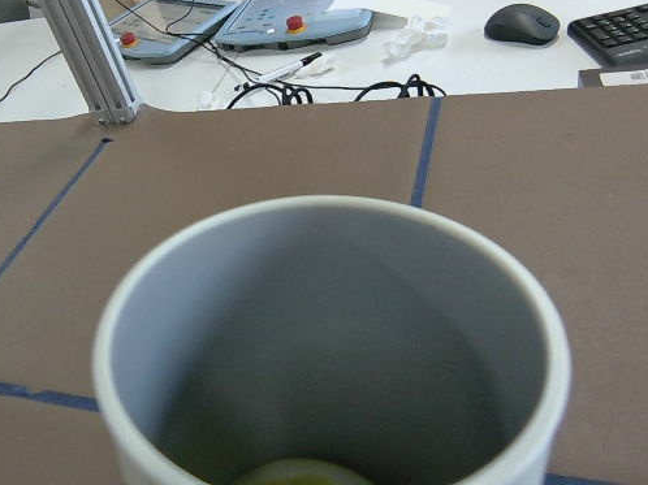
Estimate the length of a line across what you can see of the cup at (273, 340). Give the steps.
Actual size: about 10.1 cm
Edge pixels: (95, 340), (566, 340)
Size in pixels = 566 - 95 = 471 px
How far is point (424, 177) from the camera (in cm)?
55.0
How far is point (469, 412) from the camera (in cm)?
15.9
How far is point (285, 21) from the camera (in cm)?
109.5
